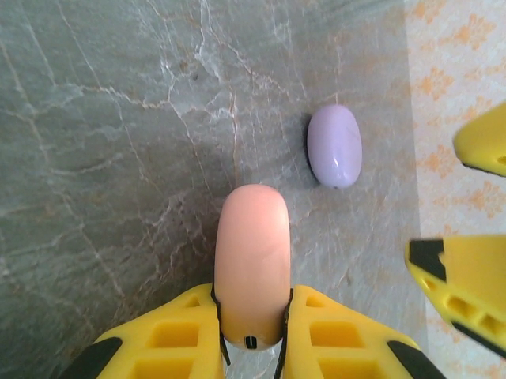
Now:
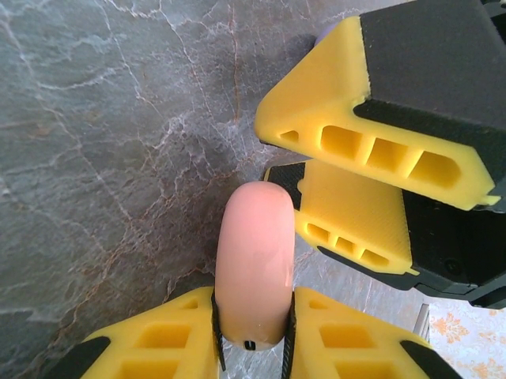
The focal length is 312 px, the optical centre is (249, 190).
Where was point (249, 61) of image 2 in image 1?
[248, 141]
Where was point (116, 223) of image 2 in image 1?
[109, 300]
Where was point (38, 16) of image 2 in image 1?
[60, 112]
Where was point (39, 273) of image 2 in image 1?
[25, 357]
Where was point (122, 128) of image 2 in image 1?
[124, 207]
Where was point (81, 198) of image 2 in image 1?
[78, 277]
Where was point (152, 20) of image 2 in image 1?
[161, 109]
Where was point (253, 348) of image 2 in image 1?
on the gripper
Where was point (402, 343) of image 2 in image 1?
on the gripper
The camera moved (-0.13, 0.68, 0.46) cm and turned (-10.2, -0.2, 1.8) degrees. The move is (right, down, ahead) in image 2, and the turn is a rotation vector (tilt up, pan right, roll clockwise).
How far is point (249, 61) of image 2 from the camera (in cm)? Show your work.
In image 1: (248, 141)
Lens distortion: small
With the camera's turn undone = (248, 141) rotated by (10.2, 0.2, -1.8) degrees = (247, 82)
Disparity in y = 82 - 61 = 21 px
Pixels from centre = 82 - 190 = -108 px
Depth = (focal length × move down - pixels from centre × move ahead) / disparity = (312 × 0.68 - (-108) × 0.46) / 21 = (212.16 - (-49.68)) / 21 = 261.84 / 21 = 12.5 cm
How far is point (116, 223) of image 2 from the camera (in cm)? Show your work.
In image 1: (109, 300)
Lens distortion: small
With the camera's turn undone = (109, 300) rotated by (10.2, 0.2, -1.8) degrees = (119, 245)
Disparity in y = 245 - 223 = 22 px
Pixels from centre = 245 - 190 = 55 px
Depth = (focal length × move down - pixels from centre × move ahead) / disparity = (312 × 0.68 - 55 × 0.46) / 22 = (212.16 - 25.3) / 22 = 186.86 / 22 = 8.5 cm
